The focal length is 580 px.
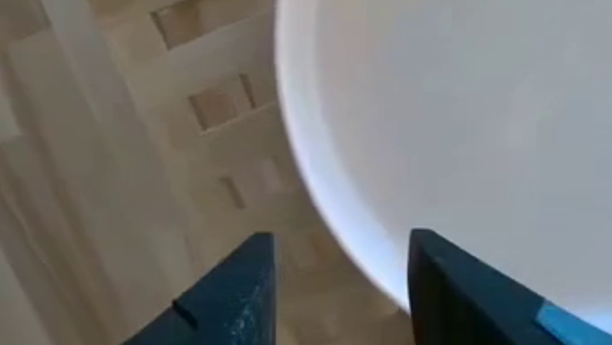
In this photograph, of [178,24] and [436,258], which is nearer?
[436,258]

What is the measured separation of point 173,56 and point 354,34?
0.057 metres

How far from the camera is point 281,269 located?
0.624 feet

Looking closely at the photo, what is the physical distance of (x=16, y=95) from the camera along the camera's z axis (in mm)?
336

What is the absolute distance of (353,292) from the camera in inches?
7.61

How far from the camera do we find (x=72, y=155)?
345 millimetres

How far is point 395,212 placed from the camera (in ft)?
0.542

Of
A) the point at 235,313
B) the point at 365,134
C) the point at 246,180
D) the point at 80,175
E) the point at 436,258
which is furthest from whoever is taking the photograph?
the point at 80,175

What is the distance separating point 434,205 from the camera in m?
0.167

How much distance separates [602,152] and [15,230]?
325 mm

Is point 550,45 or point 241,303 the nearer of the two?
point 241,303

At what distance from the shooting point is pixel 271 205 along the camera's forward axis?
0.186 metres

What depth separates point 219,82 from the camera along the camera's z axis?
0.583ft

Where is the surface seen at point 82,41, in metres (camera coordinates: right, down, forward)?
(-0.131, -0.077, 0.334)

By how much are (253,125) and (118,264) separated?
21.9cm

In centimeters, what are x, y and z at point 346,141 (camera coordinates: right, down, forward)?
(1.1, -0.9, 16.1)

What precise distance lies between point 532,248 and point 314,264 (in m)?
0.067

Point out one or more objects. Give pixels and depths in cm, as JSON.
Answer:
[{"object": "pale plate", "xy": [566, 68], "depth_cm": 16.6}]
